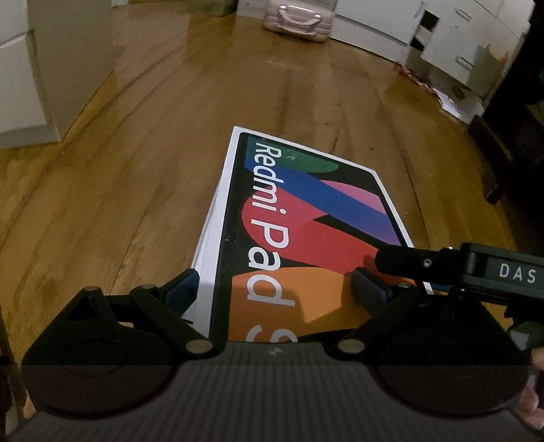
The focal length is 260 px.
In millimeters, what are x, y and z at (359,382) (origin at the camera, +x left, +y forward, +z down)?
(-20, 48, 37)

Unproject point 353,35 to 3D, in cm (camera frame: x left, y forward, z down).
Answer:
(-34.5, 85.5, -79.8)

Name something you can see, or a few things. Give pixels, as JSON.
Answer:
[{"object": "dark furniture leg", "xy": [493, 159]}, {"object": "Redmi Pad box lid", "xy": [306, 221]}, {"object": "pink suitcase", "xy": [299, 16]}]

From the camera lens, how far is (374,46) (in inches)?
34.46

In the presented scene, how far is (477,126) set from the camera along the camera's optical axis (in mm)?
630

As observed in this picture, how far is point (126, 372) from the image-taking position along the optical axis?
0.048 m

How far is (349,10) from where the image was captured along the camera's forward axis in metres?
0.763

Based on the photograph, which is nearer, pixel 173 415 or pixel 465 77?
pixel 173 415

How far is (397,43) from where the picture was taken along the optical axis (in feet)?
2.736

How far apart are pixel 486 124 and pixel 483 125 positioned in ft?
0.066

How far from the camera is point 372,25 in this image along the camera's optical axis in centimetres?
79.2

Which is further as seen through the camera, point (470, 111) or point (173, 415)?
point (470, 111)

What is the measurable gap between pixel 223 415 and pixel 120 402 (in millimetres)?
24

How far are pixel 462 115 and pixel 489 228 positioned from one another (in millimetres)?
669

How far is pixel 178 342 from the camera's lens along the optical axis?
0.063m

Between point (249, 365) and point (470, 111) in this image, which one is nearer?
point (249, 365)

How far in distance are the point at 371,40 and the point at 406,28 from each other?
184mm

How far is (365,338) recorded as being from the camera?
64 millimetres
